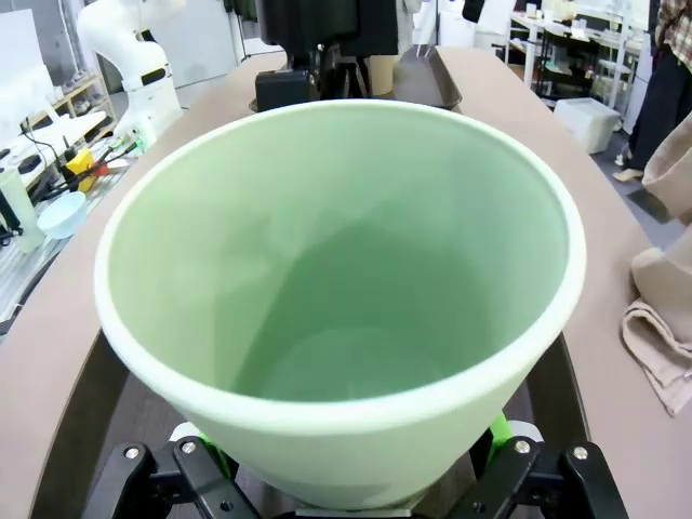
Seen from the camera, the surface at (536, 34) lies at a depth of 2.208 m.
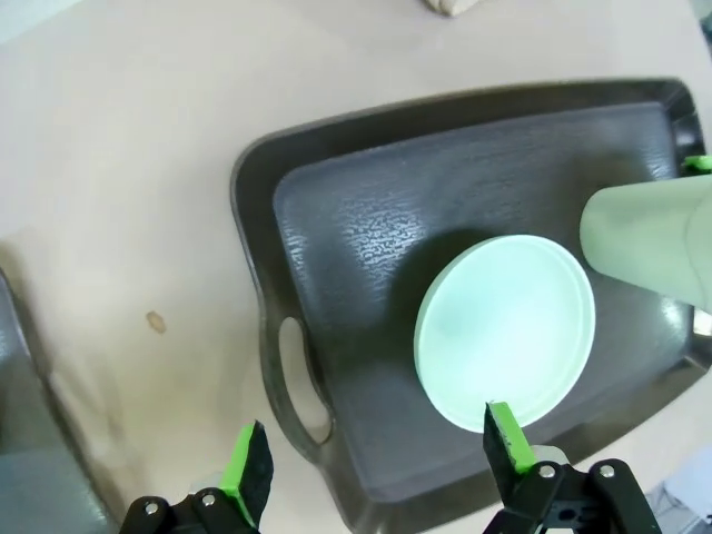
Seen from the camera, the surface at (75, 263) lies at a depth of 0.203 m.
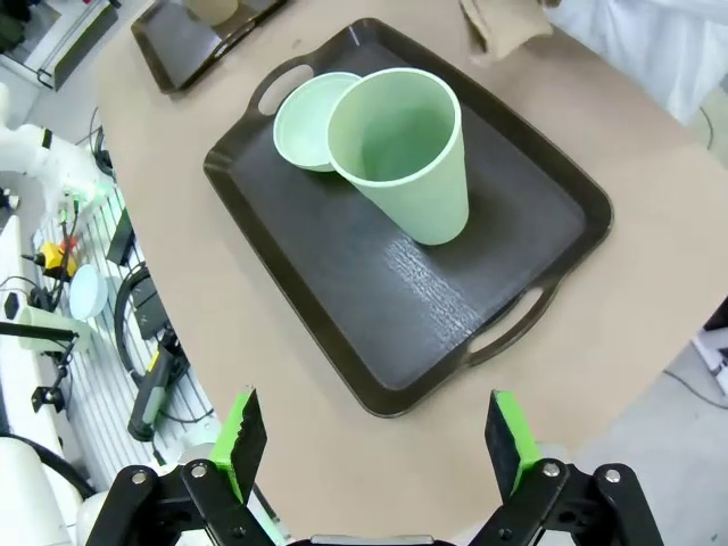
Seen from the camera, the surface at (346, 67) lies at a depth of 0.458 m.
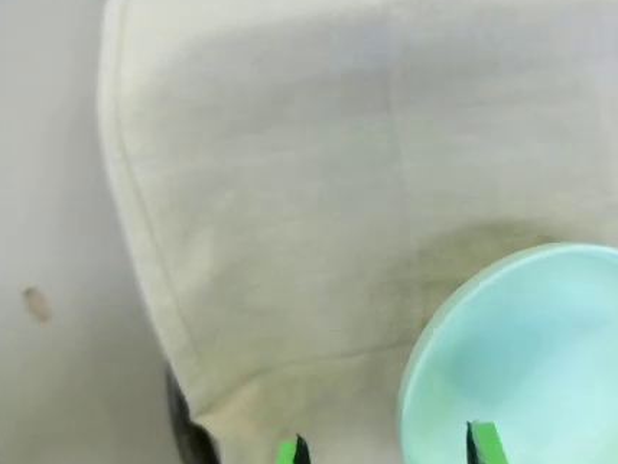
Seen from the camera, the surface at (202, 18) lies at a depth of 0.180 m.
